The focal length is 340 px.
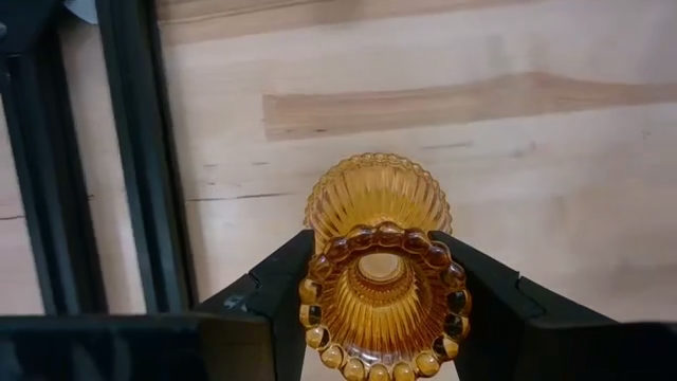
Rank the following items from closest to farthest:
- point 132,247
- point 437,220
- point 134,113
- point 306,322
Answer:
point 306,322 → point 437,220 → point 134,113 → point 132,247

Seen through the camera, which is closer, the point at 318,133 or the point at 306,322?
the point at 306,322

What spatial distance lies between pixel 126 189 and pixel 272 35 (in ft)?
0.35

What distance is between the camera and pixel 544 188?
184 millimetres

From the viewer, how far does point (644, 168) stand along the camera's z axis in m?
0.18

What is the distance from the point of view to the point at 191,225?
7.49 inches

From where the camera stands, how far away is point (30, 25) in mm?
160

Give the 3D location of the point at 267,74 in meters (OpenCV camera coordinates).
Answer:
(-0.039, -0.063, 0.181)

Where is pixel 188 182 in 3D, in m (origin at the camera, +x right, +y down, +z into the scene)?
(-0.084, -0.006, 0.188)

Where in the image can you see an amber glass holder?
[380,269]

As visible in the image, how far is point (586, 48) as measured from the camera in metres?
0.17

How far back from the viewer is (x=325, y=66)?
17.9 centimetres

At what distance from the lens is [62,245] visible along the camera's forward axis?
0.17 m

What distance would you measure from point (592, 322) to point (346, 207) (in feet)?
0.20

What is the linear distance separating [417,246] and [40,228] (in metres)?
0.20

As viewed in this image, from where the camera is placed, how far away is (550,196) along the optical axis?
0.18m

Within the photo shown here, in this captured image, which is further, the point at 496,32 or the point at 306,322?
the point at 496,32

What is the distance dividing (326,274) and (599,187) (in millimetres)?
178
